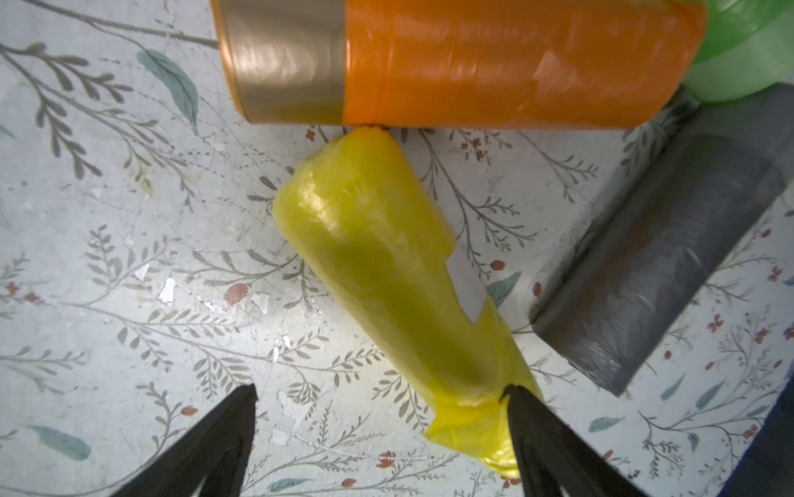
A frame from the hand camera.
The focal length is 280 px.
The lateral and vertical move bringing the gripper in line with the orange roll seen at (472,65) is 2.4 centimetres right and 9.5 centimetres up.
The approach-axis offset between the TCP and the orange roll seen at (472,65) is 2.9 centimetres.
Compared with the fingertips, the grey roll seen at (666,257) sits off to the side by 13.2 centimetres right.
The forward distance from the fingertips along the gripper's pointing direction to the grey roll seen at (666,257) is 5.3 centimetres.
